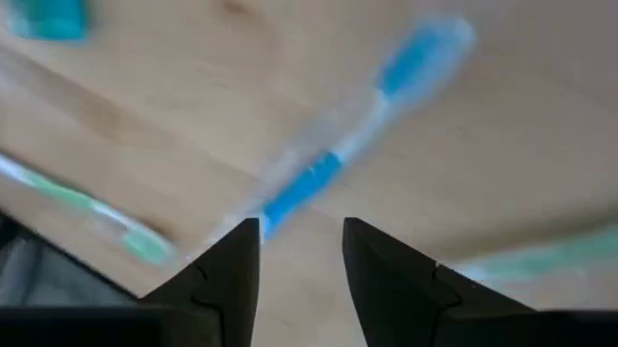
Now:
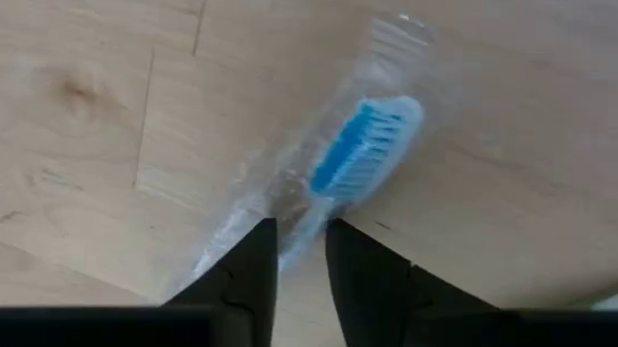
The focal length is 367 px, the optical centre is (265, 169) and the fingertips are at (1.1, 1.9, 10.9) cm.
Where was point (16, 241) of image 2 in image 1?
[169, 126]
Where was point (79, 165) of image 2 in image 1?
[230, 69]
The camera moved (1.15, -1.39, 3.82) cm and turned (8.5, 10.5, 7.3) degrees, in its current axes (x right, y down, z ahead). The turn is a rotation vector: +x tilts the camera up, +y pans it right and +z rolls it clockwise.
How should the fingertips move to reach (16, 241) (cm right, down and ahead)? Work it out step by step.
Match in image 1: (169, 126)
Lens distortion: small
Corrected for the turn = (169, 126) rotated by (-8.5, -10.5, -7.3) degrees = (92, 197)
Parallax in x = 92 - 16 = 76 px
Pixels from centre = 92 - 265 = -173 px
Depth = (focal length × move right - pixels from centre × move ahead) / parallax = (367 × 1.15 - (-173) × 3.82) / 76 = (422.05 - (-660.86)) / 76 = 1082.91 / 76 = 14.2 cm
Right of the camera ≈ -9.8 cm
Down from the camera ≈ 2.8 cm
Offset = (right, down, depth) - fingertips = (-9.8, 2.8, 14.2) - (1.1, 1.9, 10.9) = (-10.9, 0.9, 3.3) cm
Would the fingertips close on that exact spot? no
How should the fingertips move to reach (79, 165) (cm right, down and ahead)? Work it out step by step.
Match in image 1: (230, 69)
Lens distortion: small
Corrected for the turn = (230, 69) rotated by (-8.5, -10.5, -7.3) degrees = (153, 133)
Parallax in x = 153 - 79 = 74 px
Pixels from centre = 153 - 265 = -112 px
Depth = (focal length × move right - pixels from centre × move ahead) / parallax = (367 × 1.15 - (-112) × 3.82) / 74 = (422.05 - (-427.84)) / 74 = 849.89 / 74 = 11.5 cm
Right of the camera = (x - centre x) × depth / focal length = (79 - 265) × 11.5 / 367 = -5.8 cm
Down from the camera = (y - centre y) × depth / focal length = (165 - 169) × 11.5 / 367 = -0.1 cm
Offset = (right, down, depth) - fingertips = (-5.8, -0.1, 11.5) - (1.1, 1.9, 10.9) = (-6.9, -2.0, 0.6) cm
Would the fingertips close on that exact spot? no
